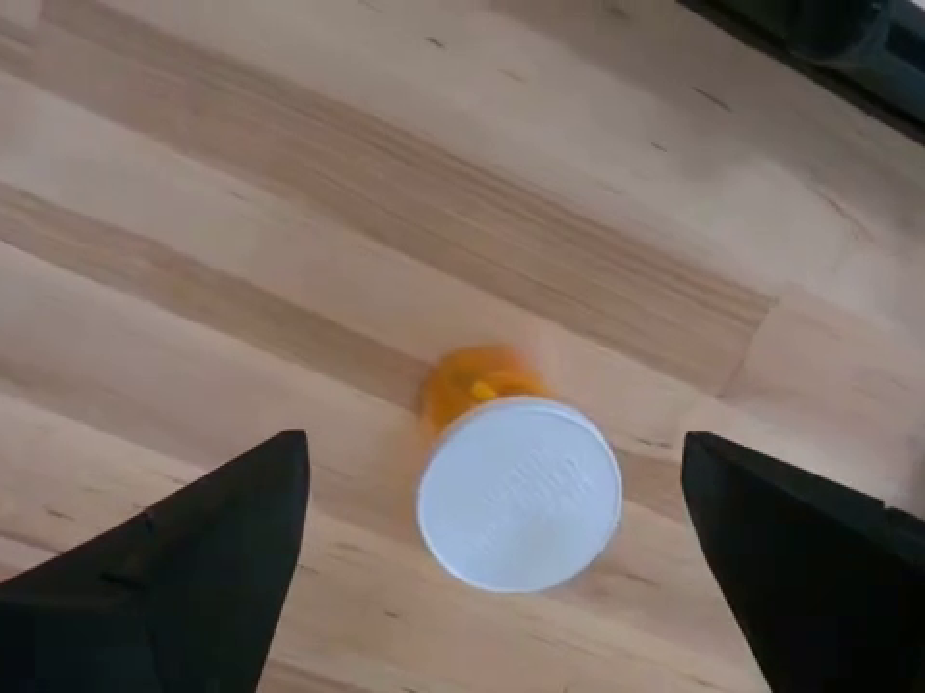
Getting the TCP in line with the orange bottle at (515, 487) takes zero centimetres to the right and two centimetres down.
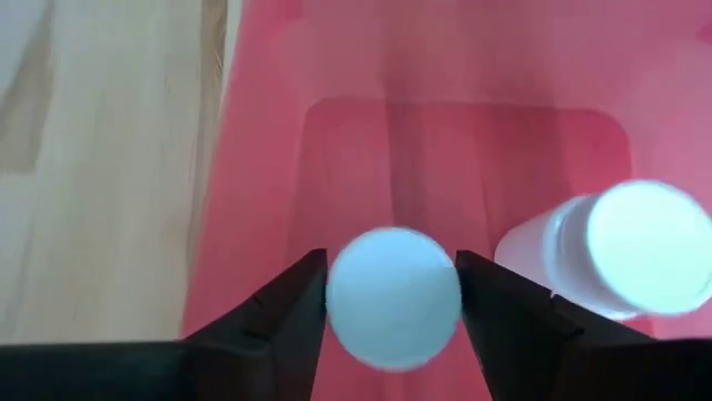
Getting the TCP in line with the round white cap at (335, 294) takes two centimetres to the left and zero centimetres down.
